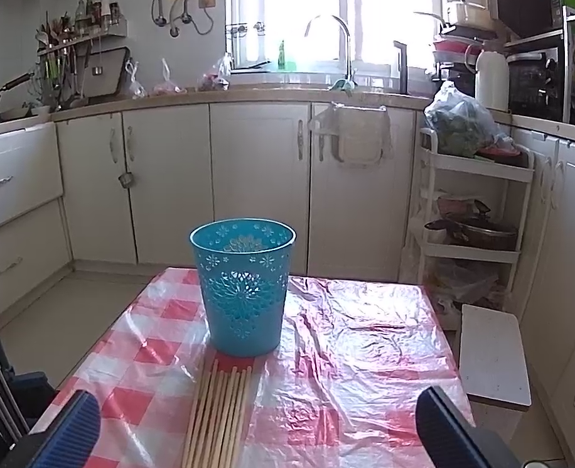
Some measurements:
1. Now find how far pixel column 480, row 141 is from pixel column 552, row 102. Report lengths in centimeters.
Around 47.0 cm.
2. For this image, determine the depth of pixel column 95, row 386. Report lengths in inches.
It's 16.3 in away.
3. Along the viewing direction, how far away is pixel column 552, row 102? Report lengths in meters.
1.124 m or so.
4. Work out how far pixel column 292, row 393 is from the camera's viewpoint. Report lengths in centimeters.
Estimated at 43.4 cm.
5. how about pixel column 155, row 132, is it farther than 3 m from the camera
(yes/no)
no
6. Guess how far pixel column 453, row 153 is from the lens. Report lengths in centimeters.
Around 106.1 cm.
